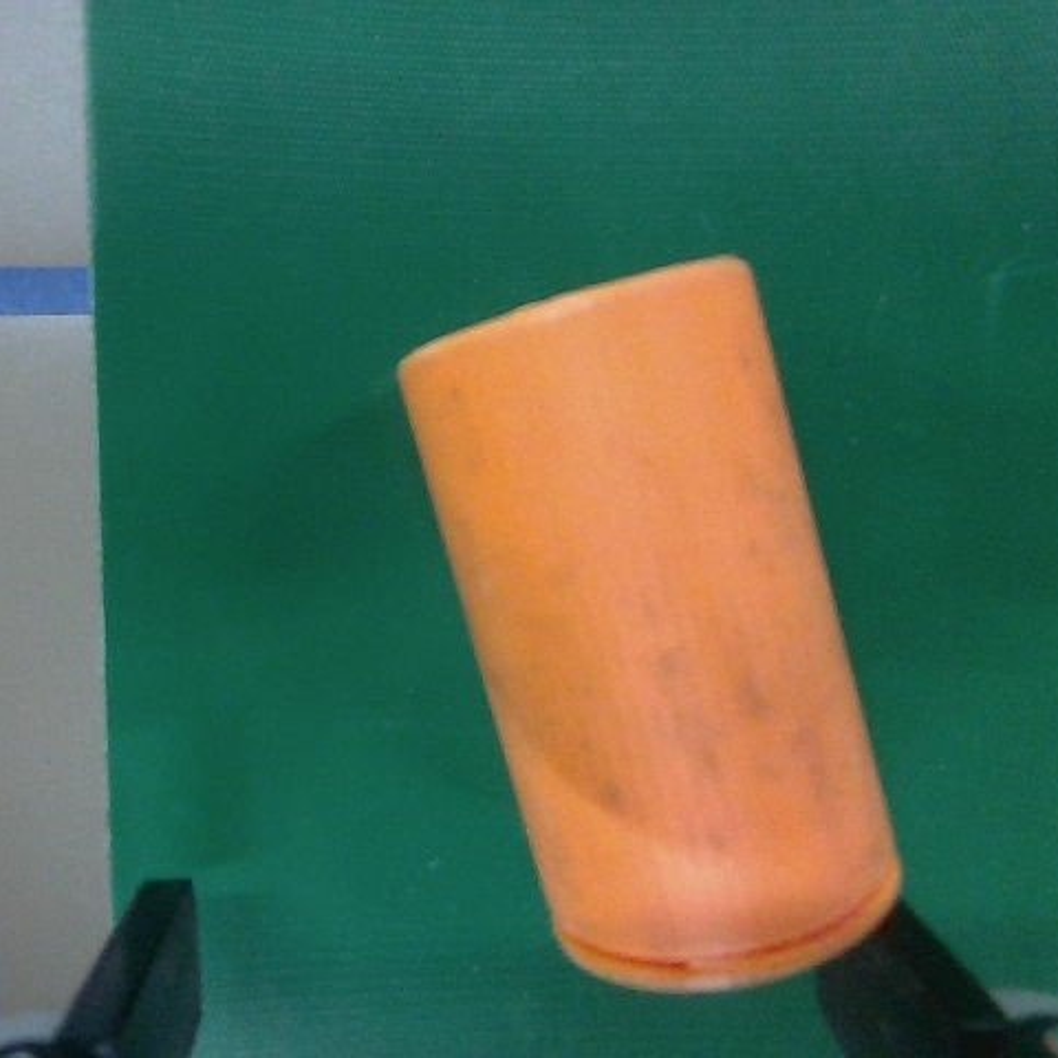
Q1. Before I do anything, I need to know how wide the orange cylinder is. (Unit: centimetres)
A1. Best guess: 4.4 cm.

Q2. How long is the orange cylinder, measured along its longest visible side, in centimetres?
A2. Around 8.2 cm, longest side.

